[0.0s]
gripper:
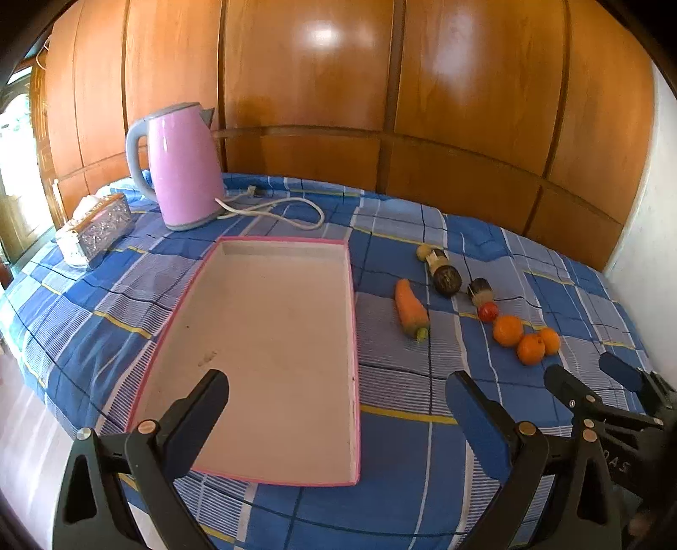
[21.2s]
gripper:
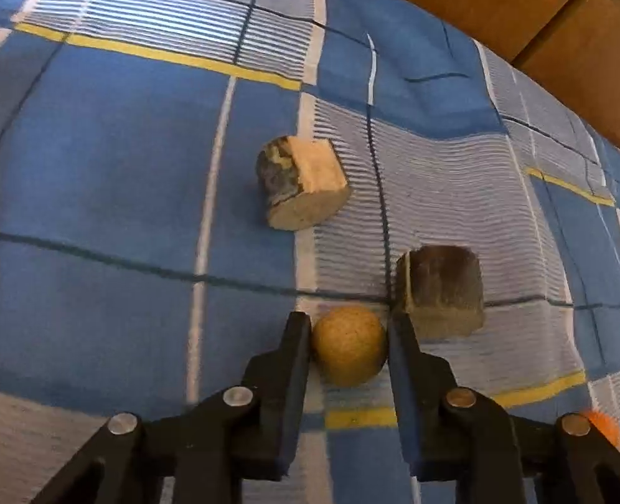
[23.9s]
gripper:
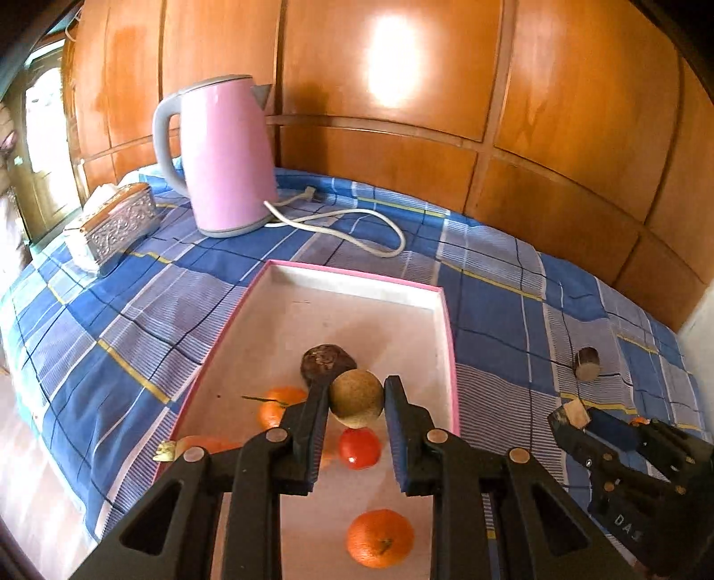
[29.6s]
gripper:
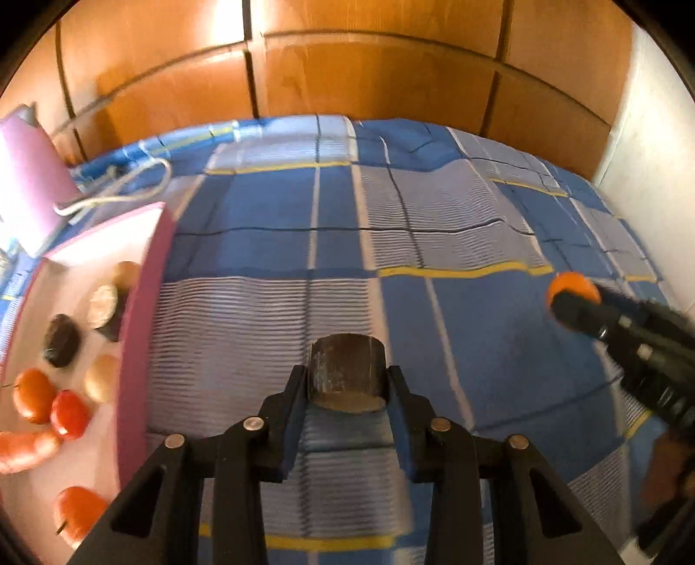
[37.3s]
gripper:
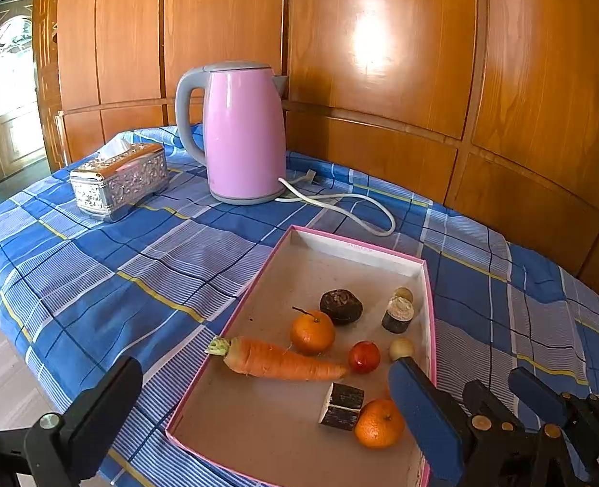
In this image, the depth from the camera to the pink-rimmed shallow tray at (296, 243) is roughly 399 mm.
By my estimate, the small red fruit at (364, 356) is 240 mm from the camera.
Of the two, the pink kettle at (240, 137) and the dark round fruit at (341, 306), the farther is the pink kettle.
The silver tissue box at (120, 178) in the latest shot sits 434 mm from the camera.
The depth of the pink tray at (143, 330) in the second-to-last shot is 126 mm.
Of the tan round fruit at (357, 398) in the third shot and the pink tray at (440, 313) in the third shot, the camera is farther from the pink tray.
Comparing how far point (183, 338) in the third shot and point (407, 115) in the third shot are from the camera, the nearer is point (183, 338) in the third shot.
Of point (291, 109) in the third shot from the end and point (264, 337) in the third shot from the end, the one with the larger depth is point (291, 109) in the third shot from the end.
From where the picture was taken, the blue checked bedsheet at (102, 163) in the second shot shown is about 129 mm away.
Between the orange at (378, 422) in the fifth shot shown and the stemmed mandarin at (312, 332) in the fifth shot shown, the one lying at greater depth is the stemmed mandarin.
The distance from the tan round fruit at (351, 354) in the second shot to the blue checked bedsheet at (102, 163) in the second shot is 114 mm.
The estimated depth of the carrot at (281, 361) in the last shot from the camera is 219 mm.
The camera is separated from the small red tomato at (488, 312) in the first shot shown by 299 mm.
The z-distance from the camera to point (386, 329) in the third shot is 264 mm.
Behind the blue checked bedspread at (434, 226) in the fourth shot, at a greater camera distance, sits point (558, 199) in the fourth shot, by 61 mm.
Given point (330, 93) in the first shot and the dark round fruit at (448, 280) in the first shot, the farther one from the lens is point (330, 93) in the first shot.
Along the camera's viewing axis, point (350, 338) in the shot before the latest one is 112 mm out.
